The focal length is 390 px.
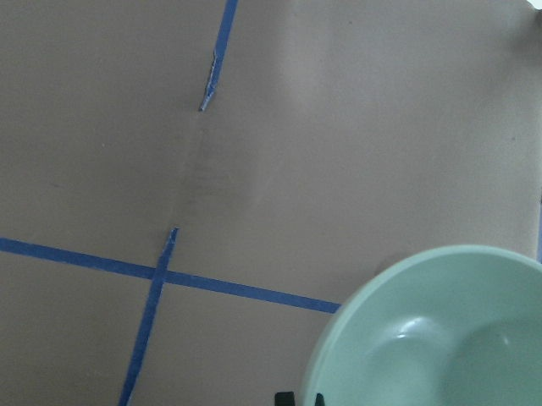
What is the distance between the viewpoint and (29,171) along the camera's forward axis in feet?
0.994

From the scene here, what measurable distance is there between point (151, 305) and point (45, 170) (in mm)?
135

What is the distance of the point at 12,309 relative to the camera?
0.950 ft

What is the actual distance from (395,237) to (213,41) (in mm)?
255

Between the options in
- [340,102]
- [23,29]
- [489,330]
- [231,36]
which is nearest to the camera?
[489,330]

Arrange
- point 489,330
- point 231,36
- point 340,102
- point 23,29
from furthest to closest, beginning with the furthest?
point 340,102 → point 231,36 → point 23,29 → point 489,330

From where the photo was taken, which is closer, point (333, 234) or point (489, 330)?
point (489, 330)

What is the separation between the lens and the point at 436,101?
424 mm

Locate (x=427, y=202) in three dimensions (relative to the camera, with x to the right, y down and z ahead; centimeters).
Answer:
(16.1, -0.3, 40.7)

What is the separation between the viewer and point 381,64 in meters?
0.409

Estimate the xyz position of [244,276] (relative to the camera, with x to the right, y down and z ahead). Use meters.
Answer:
(-0.024, 0.062, 0.343)

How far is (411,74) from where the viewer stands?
16.47 inches

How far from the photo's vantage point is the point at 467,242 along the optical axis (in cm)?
41.6

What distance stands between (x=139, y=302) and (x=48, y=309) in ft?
0.214

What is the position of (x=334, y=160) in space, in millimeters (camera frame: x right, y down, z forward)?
(61, -44, 381)

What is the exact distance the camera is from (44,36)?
1.039 feet

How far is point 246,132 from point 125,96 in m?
0.106

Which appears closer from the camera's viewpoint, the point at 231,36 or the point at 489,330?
the point at 489,330

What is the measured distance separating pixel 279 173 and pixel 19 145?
210 millimetres

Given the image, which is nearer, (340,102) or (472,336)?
(472,336)

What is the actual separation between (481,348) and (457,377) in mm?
18

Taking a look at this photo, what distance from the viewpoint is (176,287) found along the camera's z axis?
0.325m

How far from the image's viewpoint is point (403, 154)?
0.404m
